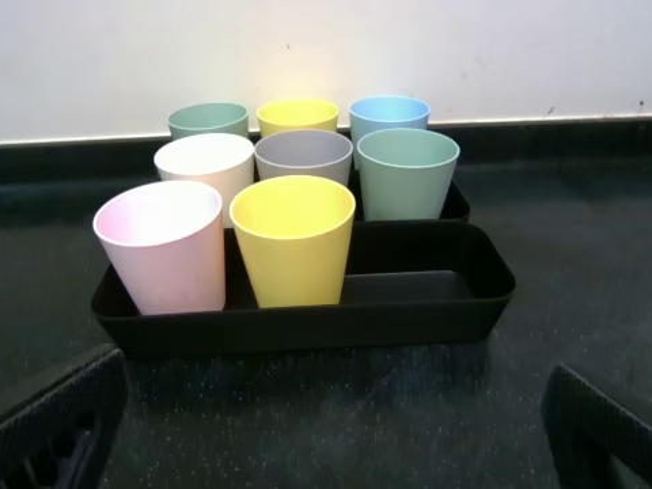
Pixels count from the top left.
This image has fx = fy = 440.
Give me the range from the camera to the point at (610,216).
16.6 inches

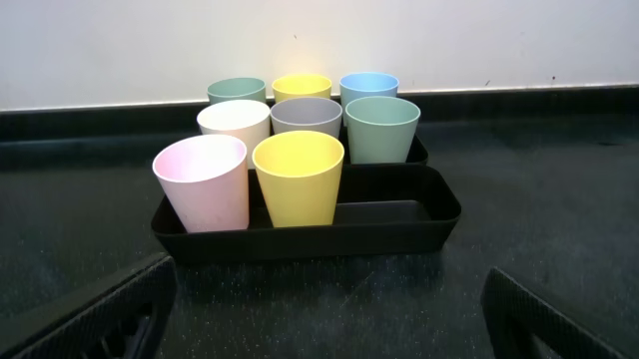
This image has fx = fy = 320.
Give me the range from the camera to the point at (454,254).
11.4 inches

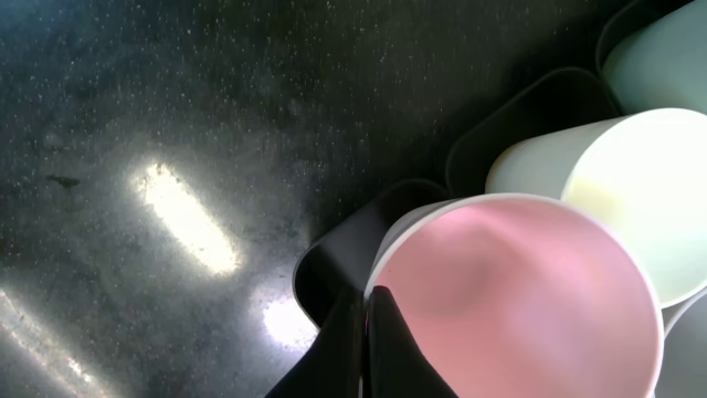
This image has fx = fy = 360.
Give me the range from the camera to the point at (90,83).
7.4 inches

